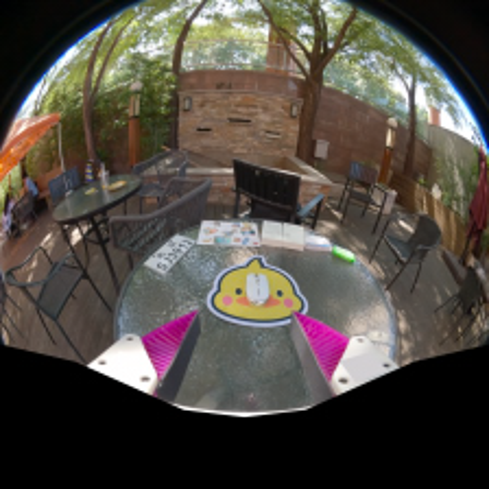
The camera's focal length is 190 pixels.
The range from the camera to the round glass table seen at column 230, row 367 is thirty-one centimetres.
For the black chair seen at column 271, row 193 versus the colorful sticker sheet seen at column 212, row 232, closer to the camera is the colorful sticker sheet.
